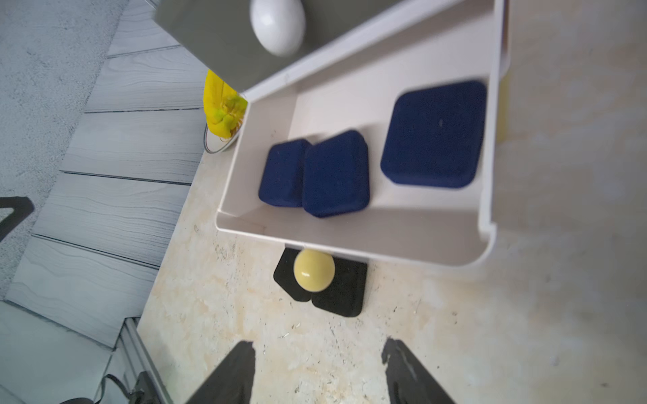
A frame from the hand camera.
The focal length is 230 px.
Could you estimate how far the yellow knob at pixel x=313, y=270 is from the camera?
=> 0.154 m
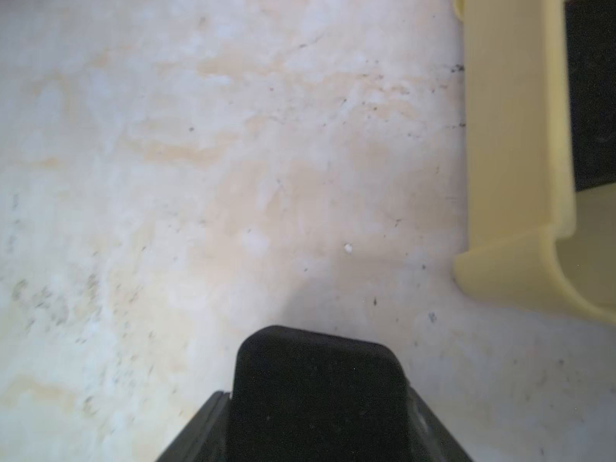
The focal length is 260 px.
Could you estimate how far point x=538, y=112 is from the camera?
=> 0.065 m
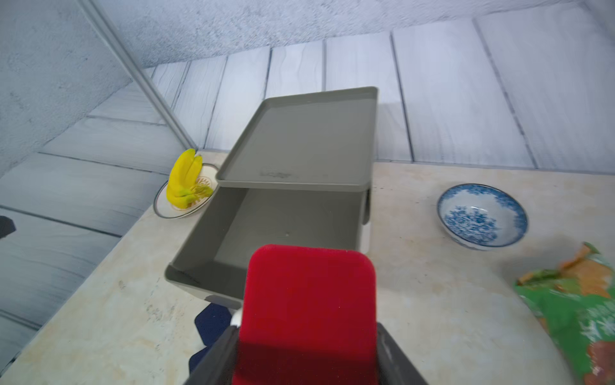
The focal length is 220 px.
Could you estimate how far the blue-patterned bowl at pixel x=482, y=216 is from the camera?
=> 0.378 m
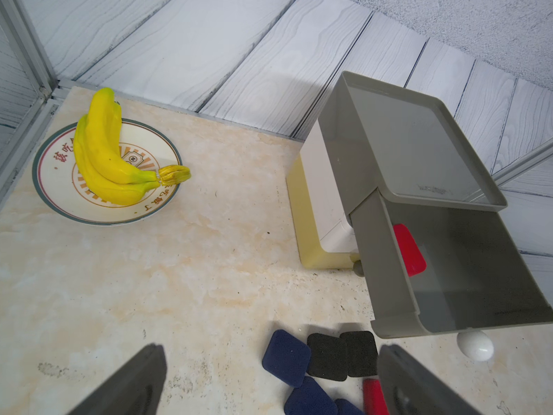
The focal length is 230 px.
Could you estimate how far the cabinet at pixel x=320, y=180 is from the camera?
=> 0.367 m
